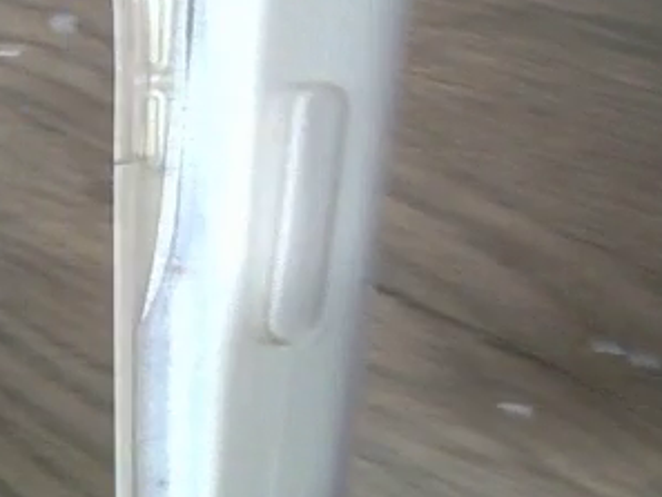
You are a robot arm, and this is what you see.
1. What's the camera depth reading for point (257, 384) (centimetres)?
6.2 centimeters
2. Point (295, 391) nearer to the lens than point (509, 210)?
yes
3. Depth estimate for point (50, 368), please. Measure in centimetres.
25.3 centimeters
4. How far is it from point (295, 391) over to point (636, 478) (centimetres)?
15.2 centimeters
